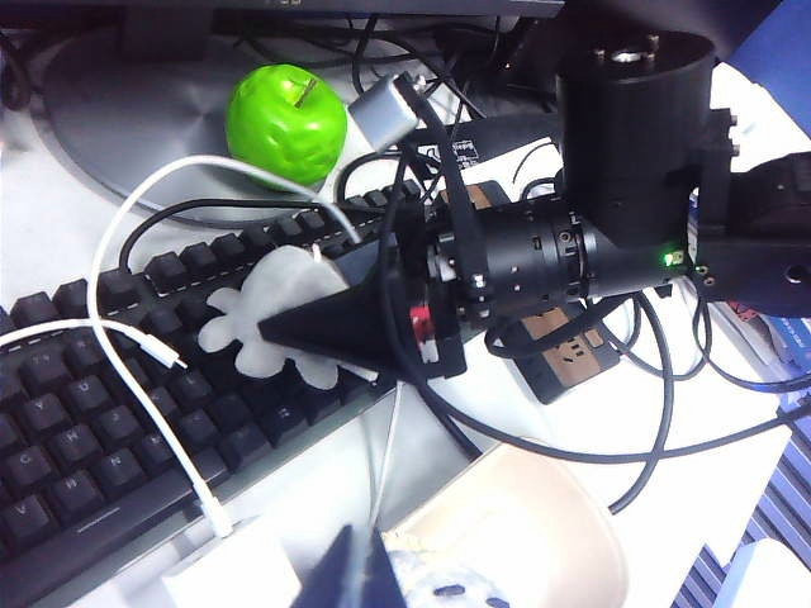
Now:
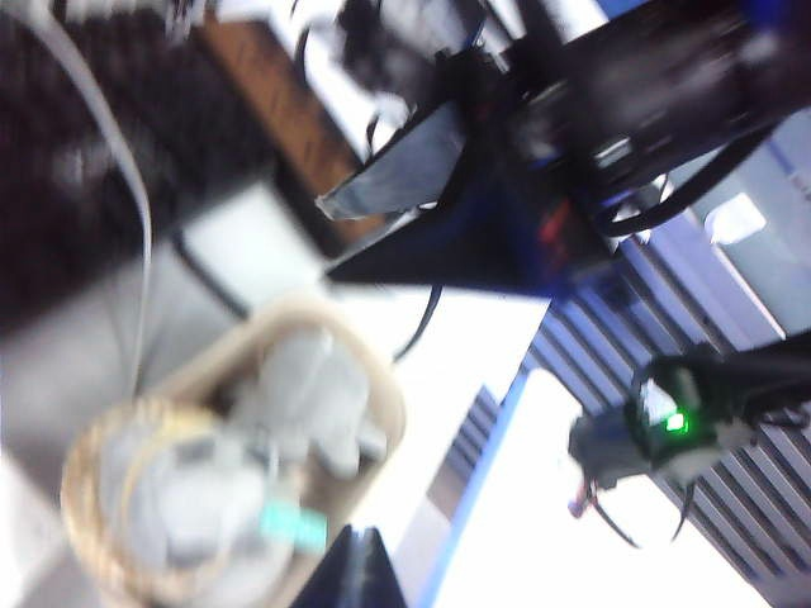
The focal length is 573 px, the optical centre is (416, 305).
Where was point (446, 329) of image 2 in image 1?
[663, 482]
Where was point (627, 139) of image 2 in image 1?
moved
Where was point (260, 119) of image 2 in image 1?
hidden
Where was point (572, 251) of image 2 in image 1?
moved
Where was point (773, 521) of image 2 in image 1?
out of view
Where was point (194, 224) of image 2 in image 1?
hidden
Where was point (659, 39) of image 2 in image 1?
moved
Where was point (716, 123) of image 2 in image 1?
moved
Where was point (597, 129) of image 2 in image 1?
moved
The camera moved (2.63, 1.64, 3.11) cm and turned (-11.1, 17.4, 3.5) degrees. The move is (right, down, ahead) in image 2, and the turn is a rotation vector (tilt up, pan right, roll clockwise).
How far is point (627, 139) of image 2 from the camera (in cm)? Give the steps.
Same point in image 1: it moved, so can't triangulate
Depth by eye ≈ 17.5 cm
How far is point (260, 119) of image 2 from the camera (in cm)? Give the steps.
Same point in image 1: hidden, so can't triangulate
Depth by eye ≈ 40.1 cm
